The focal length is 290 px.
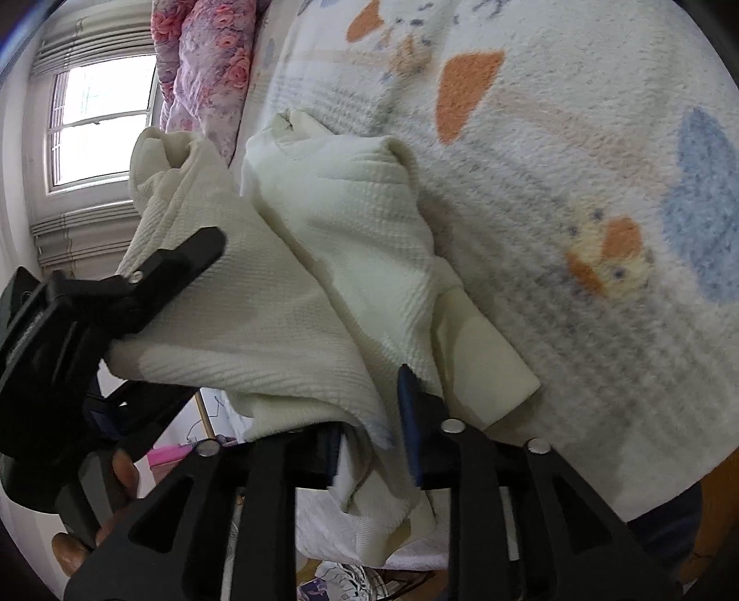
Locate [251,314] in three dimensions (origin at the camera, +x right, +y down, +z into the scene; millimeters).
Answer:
(-45, 5, 103)

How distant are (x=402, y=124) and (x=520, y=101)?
0.266 ft

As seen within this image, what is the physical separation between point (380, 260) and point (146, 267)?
0.308 ft

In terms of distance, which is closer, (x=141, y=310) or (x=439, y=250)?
(x=141, y=310)

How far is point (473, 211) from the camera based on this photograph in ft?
0.450

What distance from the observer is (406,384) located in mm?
103

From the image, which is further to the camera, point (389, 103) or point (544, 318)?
point (389, 103)

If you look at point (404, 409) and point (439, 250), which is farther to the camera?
point (439, 250)

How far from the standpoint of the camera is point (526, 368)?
12.1 centimetres

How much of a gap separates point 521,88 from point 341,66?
0.567ft

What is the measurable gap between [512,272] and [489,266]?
1.3 centimetres

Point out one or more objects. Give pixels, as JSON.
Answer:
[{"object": "window", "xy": [93, 115]}, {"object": "pink floral quilt", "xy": [202, 69]}]

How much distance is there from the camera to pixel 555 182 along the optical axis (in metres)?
0.100

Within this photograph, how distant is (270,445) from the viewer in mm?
72

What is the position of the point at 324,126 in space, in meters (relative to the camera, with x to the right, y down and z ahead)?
(-0.040, -0.159, 0.222)

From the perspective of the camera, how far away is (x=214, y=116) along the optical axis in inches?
15.54

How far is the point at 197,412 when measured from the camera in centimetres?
176.7

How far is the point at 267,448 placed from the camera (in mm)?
71
